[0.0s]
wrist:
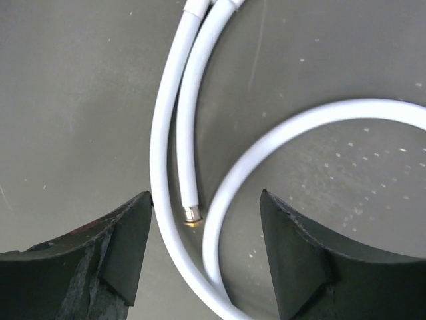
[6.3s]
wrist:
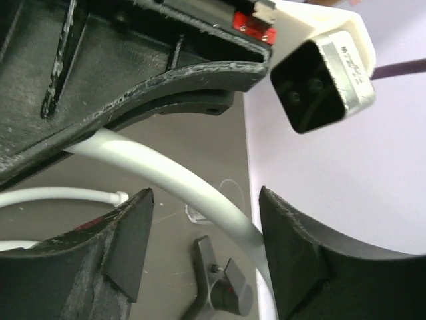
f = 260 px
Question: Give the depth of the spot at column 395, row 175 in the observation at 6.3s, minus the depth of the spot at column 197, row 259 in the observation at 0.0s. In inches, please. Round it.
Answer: 12

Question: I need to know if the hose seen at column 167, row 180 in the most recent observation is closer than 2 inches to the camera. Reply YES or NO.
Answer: NO.

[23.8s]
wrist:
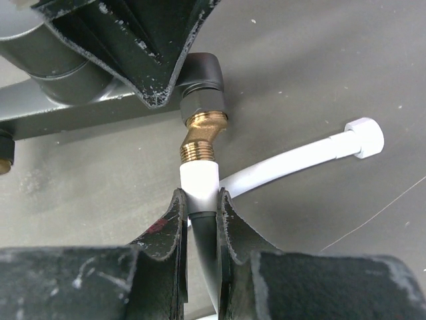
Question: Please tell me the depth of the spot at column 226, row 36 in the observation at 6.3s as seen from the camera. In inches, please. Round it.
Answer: 4

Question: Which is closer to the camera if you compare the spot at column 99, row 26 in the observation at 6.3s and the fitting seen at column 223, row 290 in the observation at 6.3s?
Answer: spot at column 99, row 26 in the observation at 6.3s

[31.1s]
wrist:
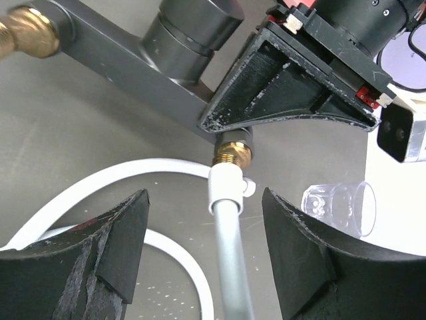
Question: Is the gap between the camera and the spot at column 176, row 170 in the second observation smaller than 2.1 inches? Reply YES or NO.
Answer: NO.

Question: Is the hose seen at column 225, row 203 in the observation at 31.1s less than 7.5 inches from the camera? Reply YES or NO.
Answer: YES.

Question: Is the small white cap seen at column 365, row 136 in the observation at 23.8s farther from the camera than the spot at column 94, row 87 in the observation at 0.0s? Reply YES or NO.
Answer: NO.

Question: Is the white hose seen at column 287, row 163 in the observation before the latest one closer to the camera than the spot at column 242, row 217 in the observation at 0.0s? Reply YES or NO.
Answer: YES.

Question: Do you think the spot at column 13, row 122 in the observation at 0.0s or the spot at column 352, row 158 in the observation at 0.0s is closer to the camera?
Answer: spot at column 352, row 158 in the observation at 0.0s

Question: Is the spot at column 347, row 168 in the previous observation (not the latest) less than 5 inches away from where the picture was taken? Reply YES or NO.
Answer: NO.

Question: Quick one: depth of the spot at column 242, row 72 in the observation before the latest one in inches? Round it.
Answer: 8

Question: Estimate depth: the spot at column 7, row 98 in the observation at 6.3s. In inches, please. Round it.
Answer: 3

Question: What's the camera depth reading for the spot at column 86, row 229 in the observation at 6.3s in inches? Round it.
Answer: 4

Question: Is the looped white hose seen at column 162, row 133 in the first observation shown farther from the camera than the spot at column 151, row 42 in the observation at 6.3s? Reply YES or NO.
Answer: YES.

